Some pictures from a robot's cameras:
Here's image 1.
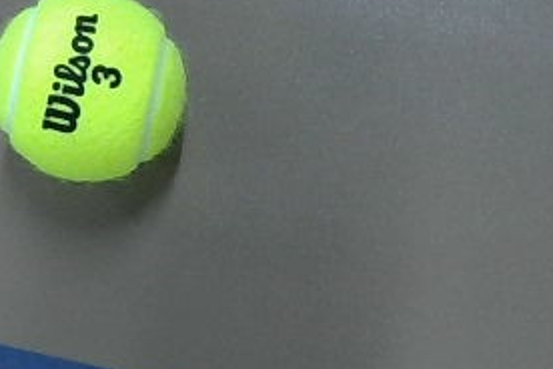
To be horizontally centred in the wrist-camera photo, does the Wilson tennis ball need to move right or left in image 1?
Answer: right
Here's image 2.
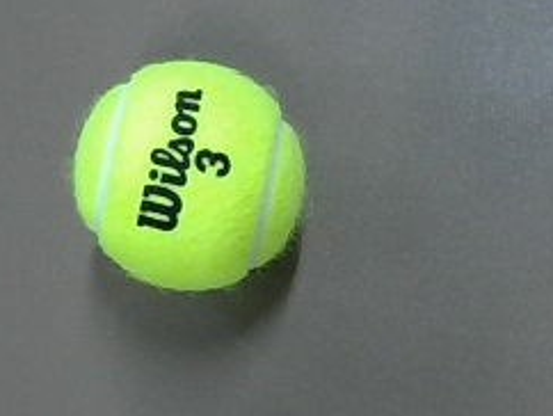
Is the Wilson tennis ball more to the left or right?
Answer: left
